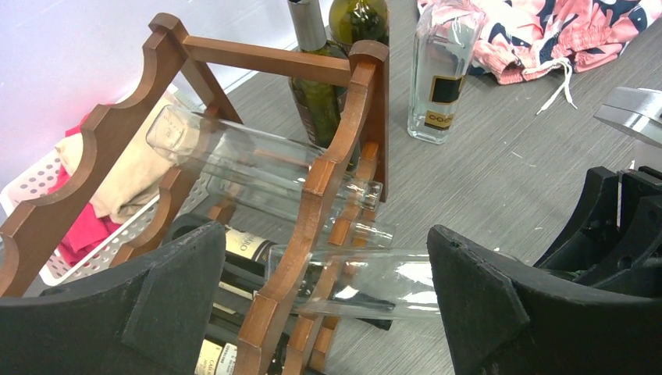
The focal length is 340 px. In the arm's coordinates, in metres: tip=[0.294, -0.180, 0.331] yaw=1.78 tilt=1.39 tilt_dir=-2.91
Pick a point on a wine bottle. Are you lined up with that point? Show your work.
Wine bottle: pixel (320, 97)
Going straight down, the gripper lands at: (355, 298)
Gap right in the picture ≈ -0.028 m
Gap up in the picture ≈ 0.209 m
Picture right, in the arm's axes = (cos(yaw), sin(yaw)) = (cos(1.78), sin(1.78)) = (-0.208, 0.978)
Picture up, in the arm's axes = (-sin(yaw), cos(yaw)) = (-0.978, -0.208)
Move = gap right * picture right + gap up * picture up = -0.028 * (-0.208, 0.978) + 0.209 * (-0.978, -0.208) = (-0.199, -0.071) m
Target = tip + move = (0.294, -0.180) + (-0.199, -0.071) = (0.095, -0.251) m
Distance to move = sqrt((-0.199)^2 + (-0.071)^2) = 0.211 m
Lined up (within 0.02 m)? 0.211 >= 0.02, so no
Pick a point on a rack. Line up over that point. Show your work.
Rack: pixel (178, 52)
Going straight down, the gripper lands at: (355, 298)
Gap right in the picture ≈ -0.160 m
Gap up in the picture ≈ 0.226 m
Picture right, in the arm's axes = (cos(yaw), sin(yaw)) = (cos(1.78), sin(1.78)) = (-0.208, 0.978)
Picture up, in the arm's axes = (-sin(yaw), cos(yaw)) = (-0.978, -0.208)
Move = gap right * picture right + gap up * picture up = -0.160 * (-0.208, 0.978) + 0.226 * (-0.978, -0.208) = (-0.188, -0.203) m
Target = tip + move = (0.294, -0.180) + (-0.188, -0.203) = (0.106, -0.383) m
Distance to move = sqrt((-0.188)^2 + (-0.203)^2) = 0.277 m
Lined up before the move (within 0.02 m)? 0.277 >= 0.02, so no
